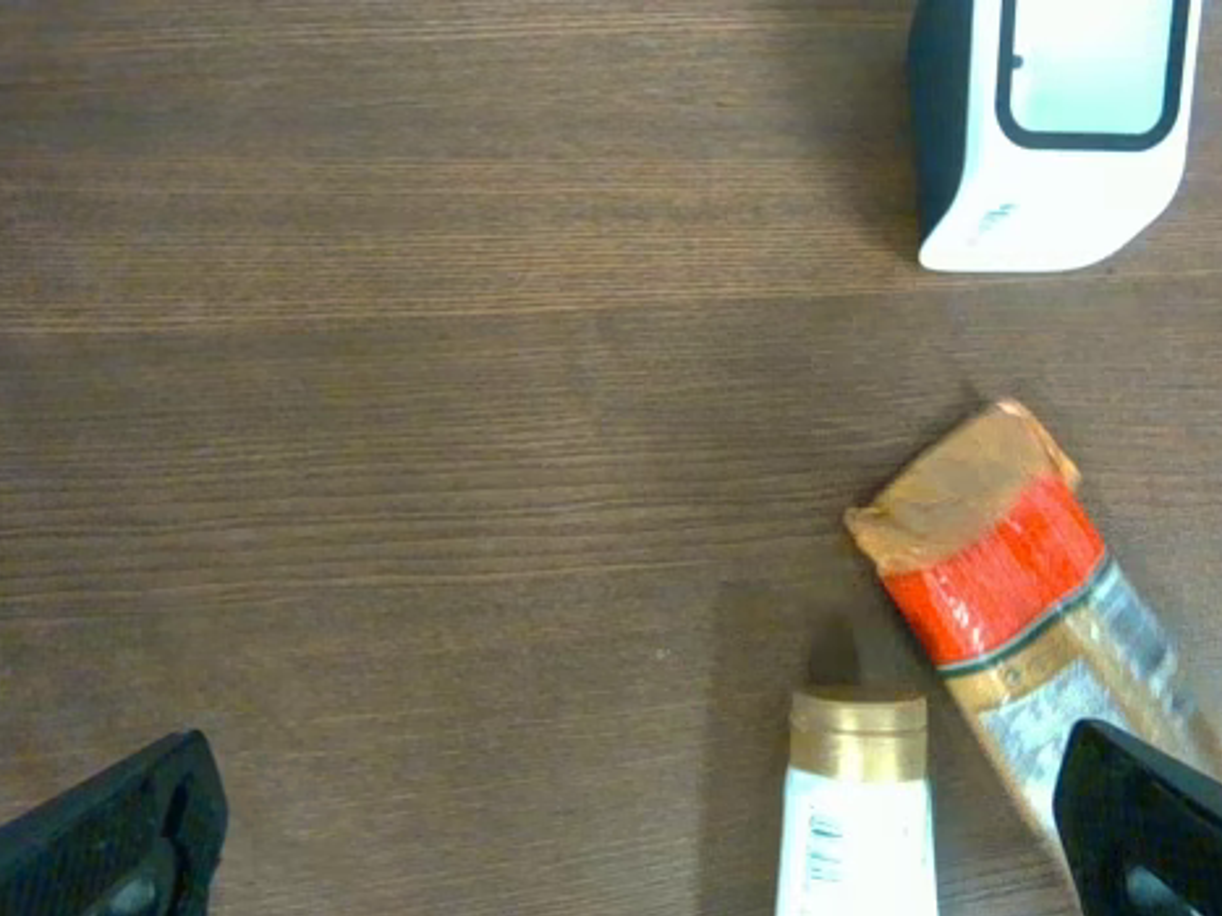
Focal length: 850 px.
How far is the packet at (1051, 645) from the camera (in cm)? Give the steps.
True size ~ 8.6 cm
Endpoints: (958, 703), (1136, 593)
Size in pixels = sqrt((1136 - 958)**2 + (703 - 593)**2) = 209 px
Distance from the camera = focal length * true size / size in pixels = 850 * 8.6 / 209 = 35.0 cm
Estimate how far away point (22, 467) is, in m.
0.309
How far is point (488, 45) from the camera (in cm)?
35.5
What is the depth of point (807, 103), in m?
0.371
